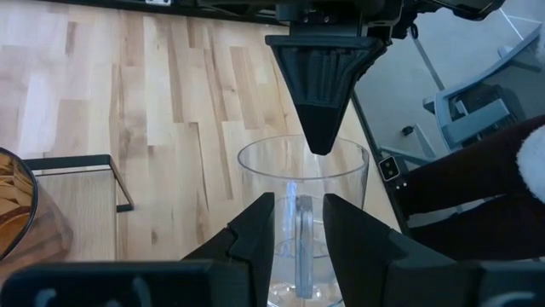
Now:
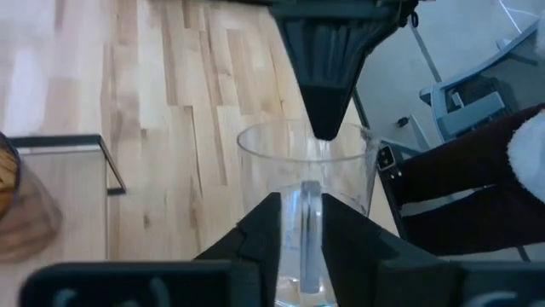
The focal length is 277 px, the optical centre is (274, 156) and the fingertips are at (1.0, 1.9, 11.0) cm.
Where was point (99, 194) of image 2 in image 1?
[108, 211]
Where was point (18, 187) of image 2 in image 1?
[34, 208]
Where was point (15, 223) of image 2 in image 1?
[31, 244]
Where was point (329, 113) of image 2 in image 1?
[323, 130]
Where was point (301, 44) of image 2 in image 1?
[295, 69]
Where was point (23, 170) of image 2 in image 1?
[38, 191]
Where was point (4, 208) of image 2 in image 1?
[21, 230]
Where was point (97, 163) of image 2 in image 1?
[106, 181]
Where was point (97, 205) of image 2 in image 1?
[107, 222]
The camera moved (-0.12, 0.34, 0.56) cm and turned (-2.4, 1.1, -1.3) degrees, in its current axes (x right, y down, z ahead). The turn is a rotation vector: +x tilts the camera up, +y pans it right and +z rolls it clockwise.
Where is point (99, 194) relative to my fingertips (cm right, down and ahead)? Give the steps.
Match in image 1: (108, 211)
Lens distortion: small
Without the rotation = (108, 211) rotated by (2.4, -1.1, 1.3) degrees = (101, 196)
Disparity in x = 101 − 99 = 2 px, too small to triangulate
Depth by eye ≈ 26.8 cm
Right of the camera ≈ -17.2 cm
Down from the camera ≈ 3.7 cm
From the fingertips = (right, down, depth) − fingertips = (-17.2, 3.7, 26.8) − (1.0, 1.9, 11.0) = (-18.2, 1.8, 15.8) cm
Between the fingers? no
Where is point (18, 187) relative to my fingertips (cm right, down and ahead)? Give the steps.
Match in image 1: (34, 208)
Lens distortion: small
Without the rotation = (34, 208) rotated by (2.4, -1.1, 1.3) degrees = (25, 191)
Disparity in x = 25 − 18 = 7 px, too small to triangulate
Depth by eye ≈ 15.3 cm
Right of the camera ≈ -14.4 cm
Down from the camera ≈ 1.7 cm
From the fingertips = (right, down, depth) − fingertips = (-14.4, 1.7, 15.3) − (1.0, 1.9, 11.0) = (-15.4, -0.2, 4.3) cm
Between the fingers? no
